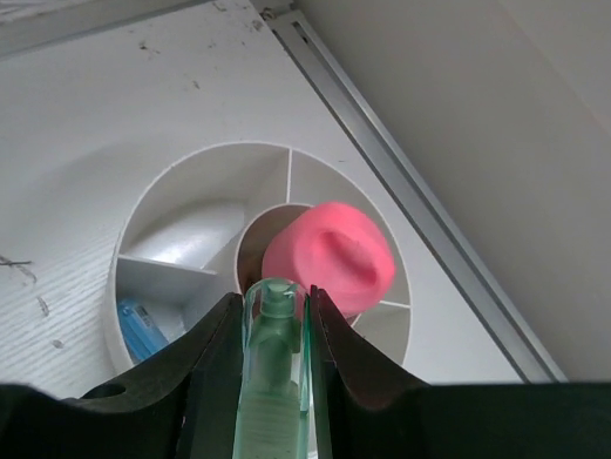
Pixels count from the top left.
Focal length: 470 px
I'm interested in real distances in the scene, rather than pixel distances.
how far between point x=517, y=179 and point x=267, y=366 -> 0.329 meters
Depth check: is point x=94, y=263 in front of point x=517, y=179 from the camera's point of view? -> yes
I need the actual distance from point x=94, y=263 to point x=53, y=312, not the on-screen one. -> 0.035 meters
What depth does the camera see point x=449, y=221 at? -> 0.435 meters
